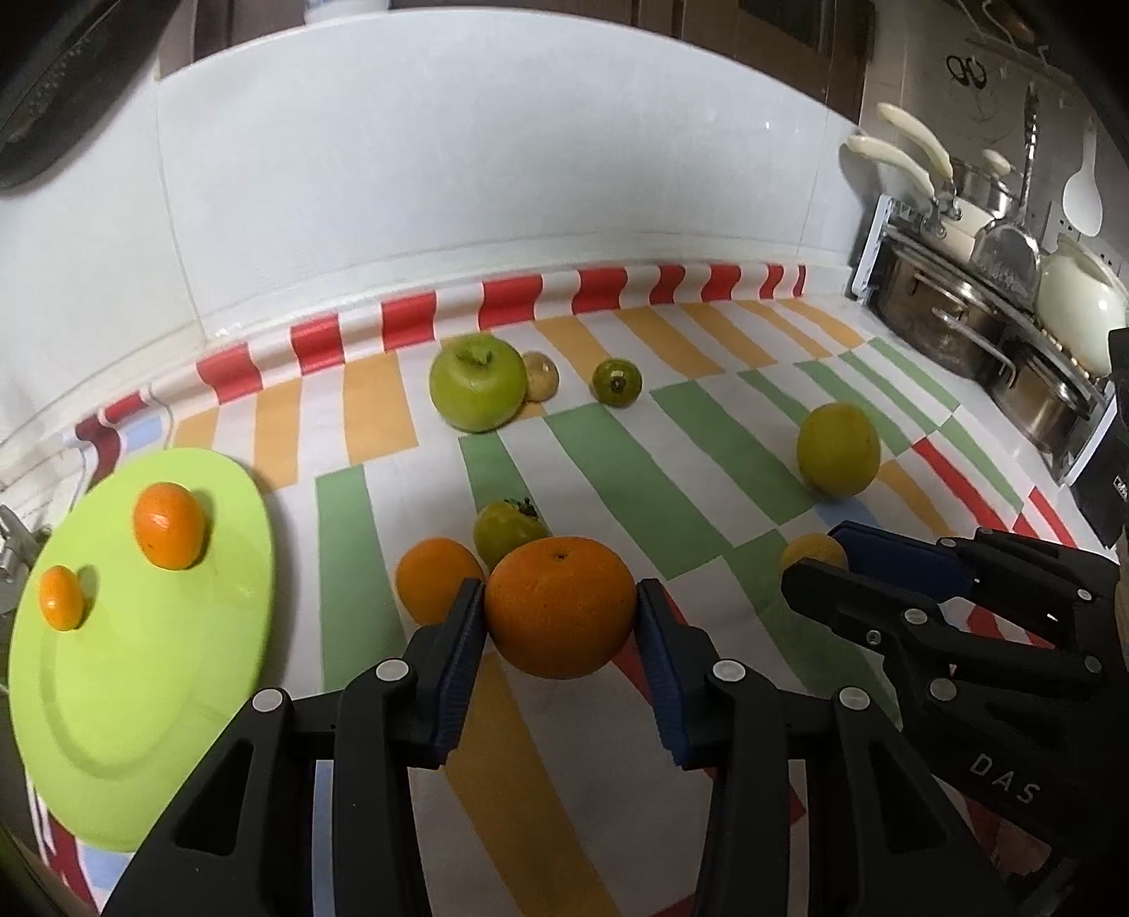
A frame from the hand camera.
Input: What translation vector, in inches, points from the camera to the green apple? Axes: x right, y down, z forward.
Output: (-1.5, -1.8, 7.7)
